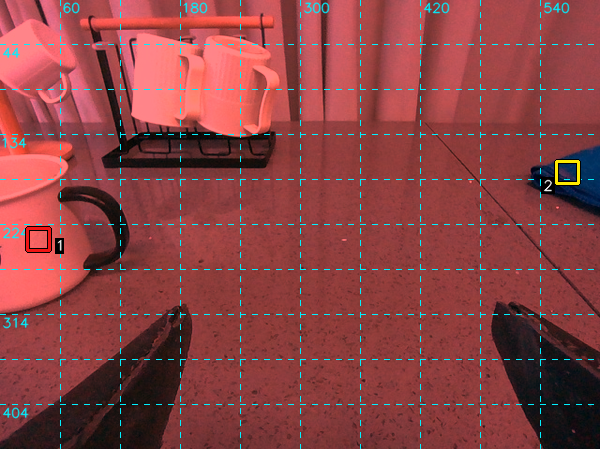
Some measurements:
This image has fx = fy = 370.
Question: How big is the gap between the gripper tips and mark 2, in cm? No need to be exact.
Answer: ~42 cm

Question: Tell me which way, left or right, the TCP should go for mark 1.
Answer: left

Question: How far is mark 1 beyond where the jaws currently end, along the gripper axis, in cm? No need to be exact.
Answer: ~13 cm

